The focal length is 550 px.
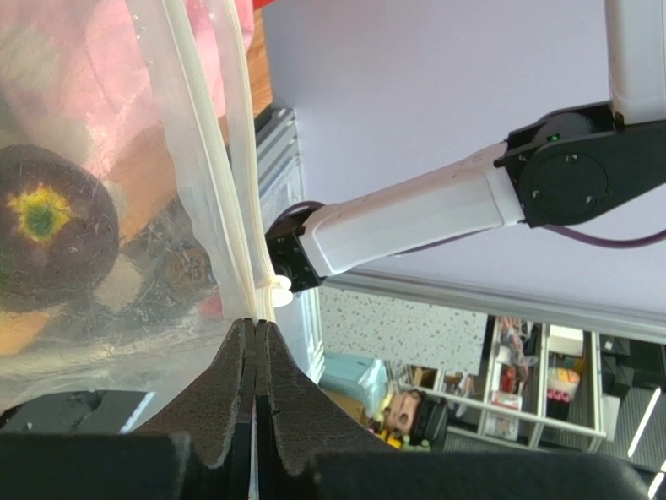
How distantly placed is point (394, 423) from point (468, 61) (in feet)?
13.44

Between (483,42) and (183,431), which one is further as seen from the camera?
(483,42)

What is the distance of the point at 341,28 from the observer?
0.74 metres

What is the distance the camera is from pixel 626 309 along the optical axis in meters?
0.86

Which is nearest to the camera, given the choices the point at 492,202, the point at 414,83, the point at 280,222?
the point at 492,202

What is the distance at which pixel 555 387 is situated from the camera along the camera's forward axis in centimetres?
468.3

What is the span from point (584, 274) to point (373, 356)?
2320mm

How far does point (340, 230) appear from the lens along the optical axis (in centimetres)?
51.1

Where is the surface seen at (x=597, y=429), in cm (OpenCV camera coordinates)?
(194.8, 134.5, 434.1)

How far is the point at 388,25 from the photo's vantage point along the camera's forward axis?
717 millimetres

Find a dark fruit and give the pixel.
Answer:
[40,225]

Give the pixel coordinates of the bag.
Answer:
(116,321)

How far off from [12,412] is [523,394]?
4.73 meters

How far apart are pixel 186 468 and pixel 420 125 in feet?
2.58

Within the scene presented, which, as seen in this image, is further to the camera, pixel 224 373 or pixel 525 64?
pixel 525 64

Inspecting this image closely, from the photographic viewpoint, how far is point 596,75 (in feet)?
2.25

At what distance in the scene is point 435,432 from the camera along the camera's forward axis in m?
4.42

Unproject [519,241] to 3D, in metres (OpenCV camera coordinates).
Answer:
(0.270, -0.011, 0.850)

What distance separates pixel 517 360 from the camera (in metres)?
4.83
